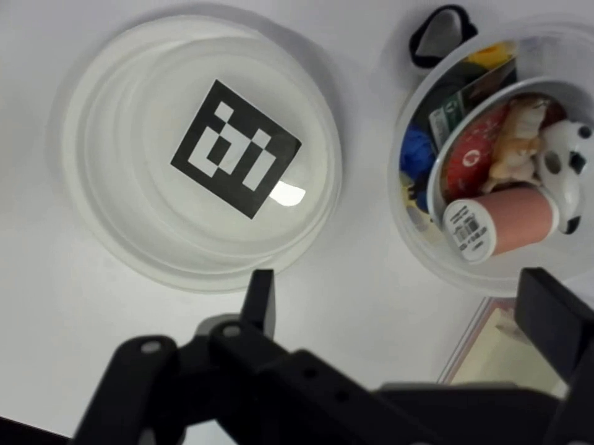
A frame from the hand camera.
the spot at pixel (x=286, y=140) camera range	23.8 cm
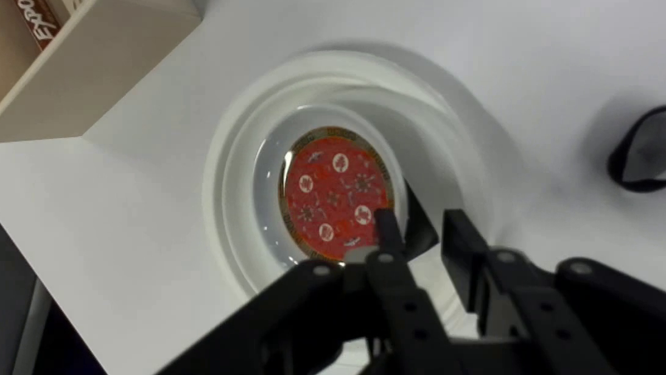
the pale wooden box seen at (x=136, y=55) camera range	24.2 cm
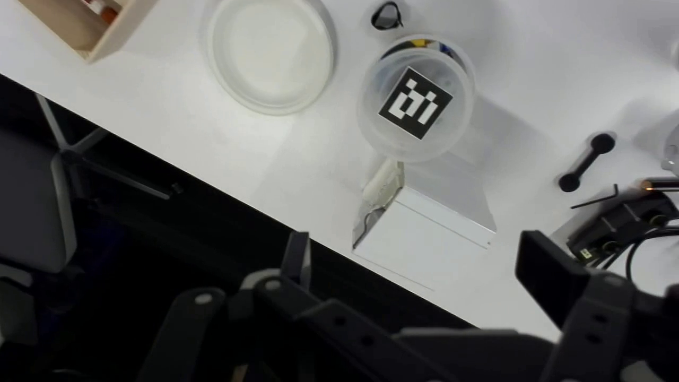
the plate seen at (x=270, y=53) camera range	46.0 cm
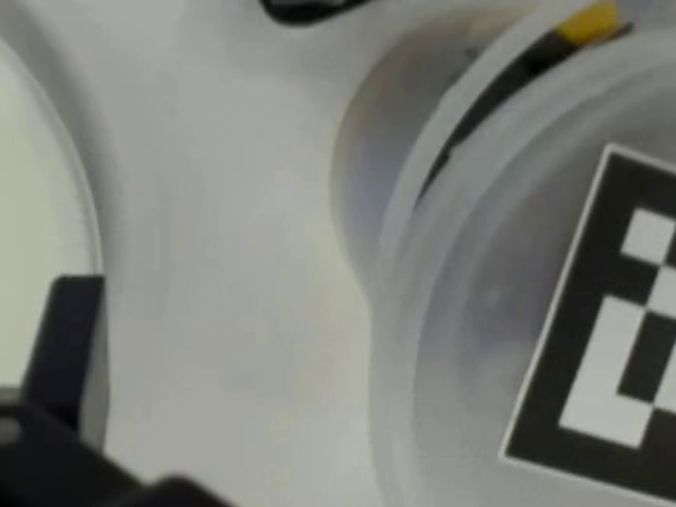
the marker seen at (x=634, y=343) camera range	20.5 cm
